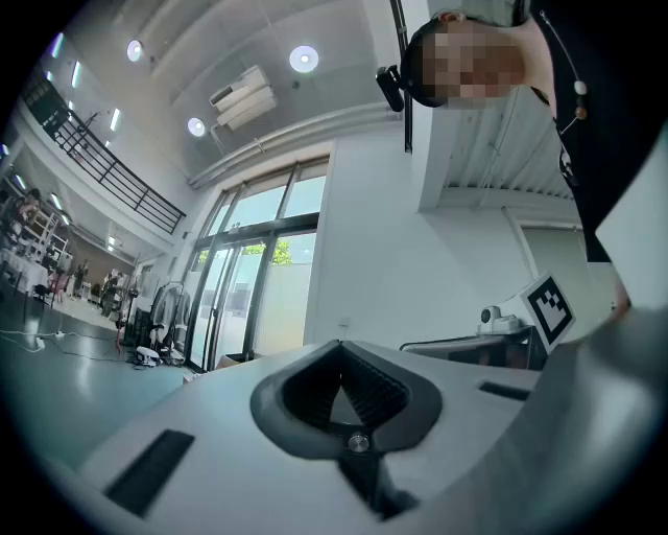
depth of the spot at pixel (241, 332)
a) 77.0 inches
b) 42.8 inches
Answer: a) 77.0 inches
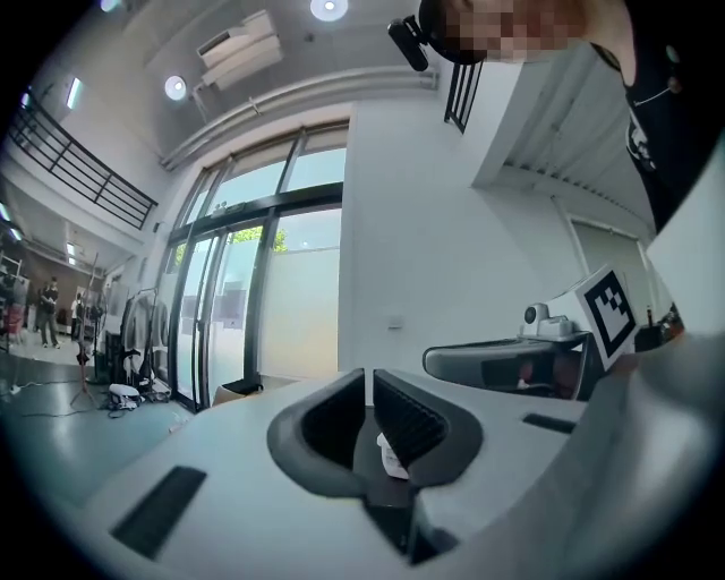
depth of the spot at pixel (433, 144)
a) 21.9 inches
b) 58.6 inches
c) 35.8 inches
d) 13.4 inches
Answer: b) 58.6 inches
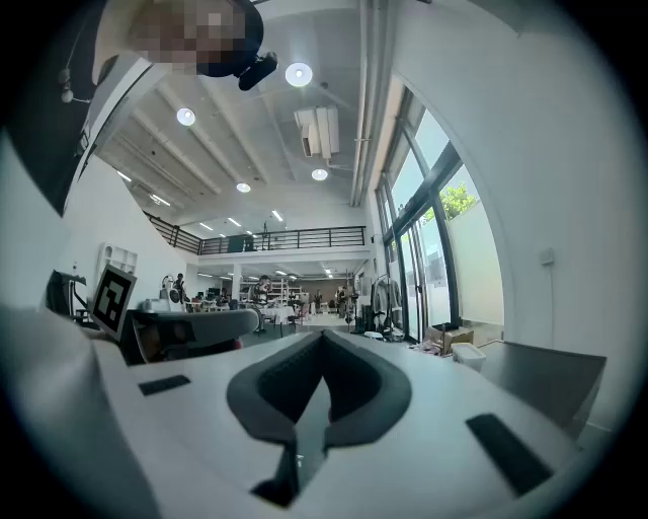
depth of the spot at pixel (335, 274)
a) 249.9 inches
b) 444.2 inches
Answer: a) 249.9 inches
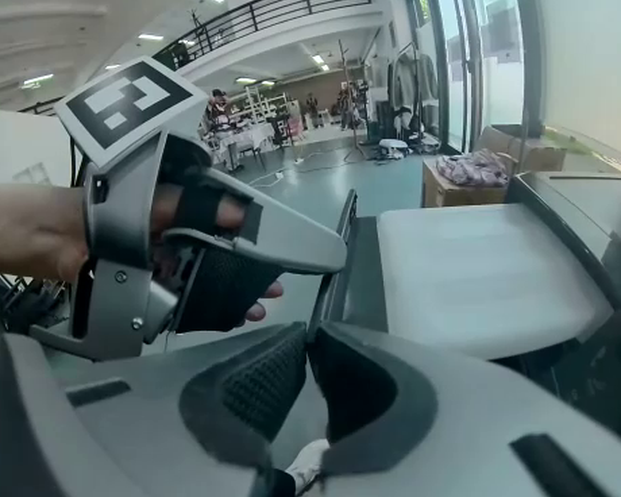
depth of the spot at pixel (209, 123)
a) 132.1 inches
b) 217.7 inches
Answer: a) 132.1 inches
